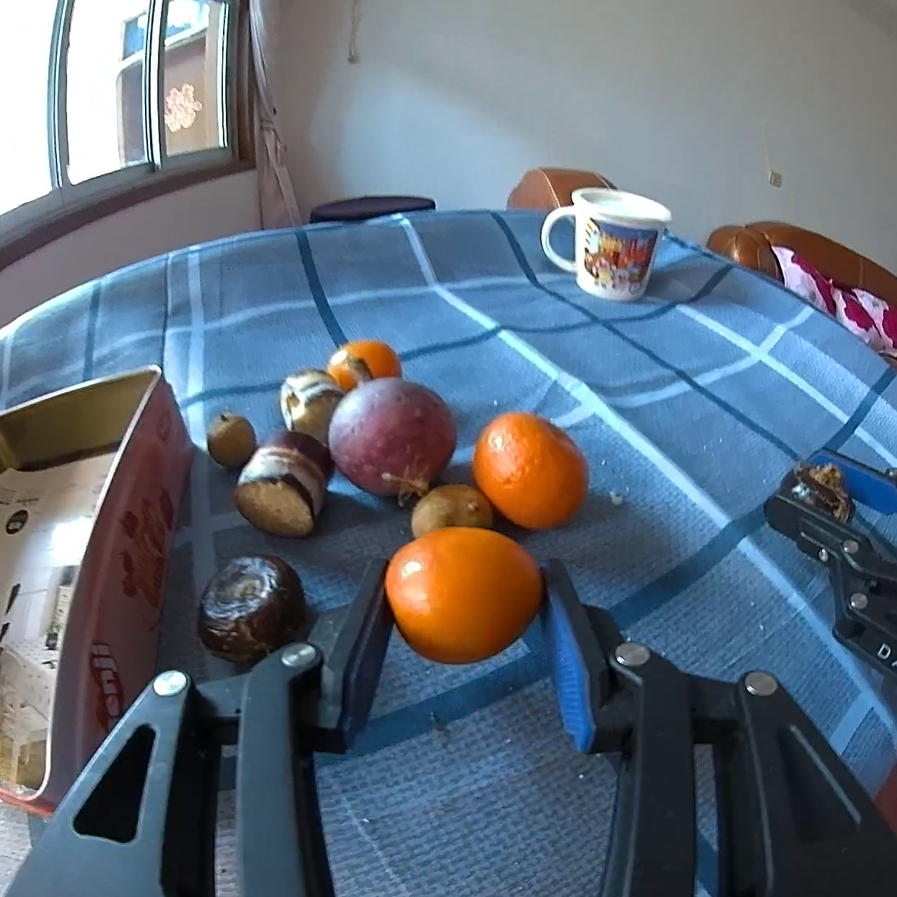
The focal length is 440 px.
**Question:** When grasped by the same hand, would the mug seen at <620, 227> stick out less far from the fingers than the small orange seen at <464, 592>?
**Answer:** no

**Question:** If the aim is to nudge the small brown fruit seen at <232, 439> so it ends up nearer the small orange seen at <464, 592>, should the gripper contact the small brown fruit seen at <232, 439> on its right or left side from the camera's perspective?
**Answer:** left

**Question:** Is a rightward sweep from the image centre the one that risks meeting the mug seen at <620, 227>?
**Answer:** yes

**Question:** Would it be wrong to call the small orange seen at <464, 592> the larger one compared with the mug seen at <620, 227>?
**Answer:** yes

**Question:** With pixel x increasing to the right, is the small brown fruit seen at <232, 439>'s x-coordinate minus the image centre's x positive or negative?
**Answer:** negative

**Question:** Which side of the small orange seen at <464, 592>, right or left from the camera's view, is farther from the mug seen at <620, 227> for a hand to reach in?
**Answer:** left

